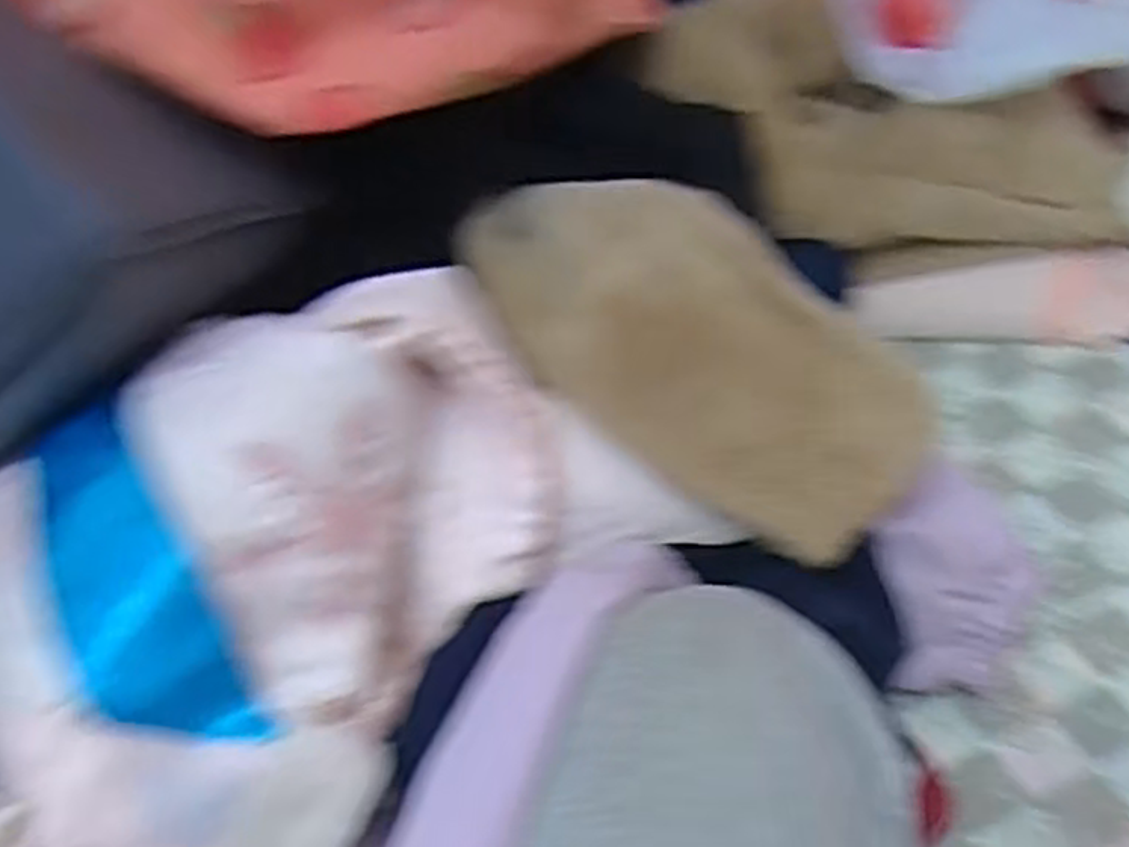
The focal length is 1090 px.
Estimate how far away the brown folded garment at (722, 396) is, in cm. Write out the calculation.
Opposite edges: (505, 194), (872, 525)
Actual size ≈ 26.6 cm
Apparent size = √((872 - 505)² + (525 - 194)²) = 494 px
Distance from the camera = focal length · actual size / apparent size = 1090 · 26.6 / 494 = 58.7 cm
